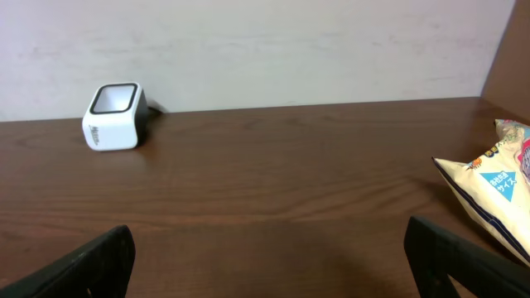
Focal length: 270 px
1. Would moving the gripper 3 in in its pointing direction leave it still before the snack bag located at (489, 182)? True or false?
true
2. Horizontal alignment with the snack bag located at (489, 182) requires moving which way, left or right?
right
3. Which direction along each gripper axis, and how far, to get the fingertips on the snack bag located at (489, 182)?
right by 9.0 in, down by 2.8 in, forward by 6.3 in
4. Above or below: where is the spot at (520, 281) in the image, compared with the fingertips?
below
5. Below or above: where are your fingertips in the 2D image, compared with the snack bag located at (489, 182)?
below
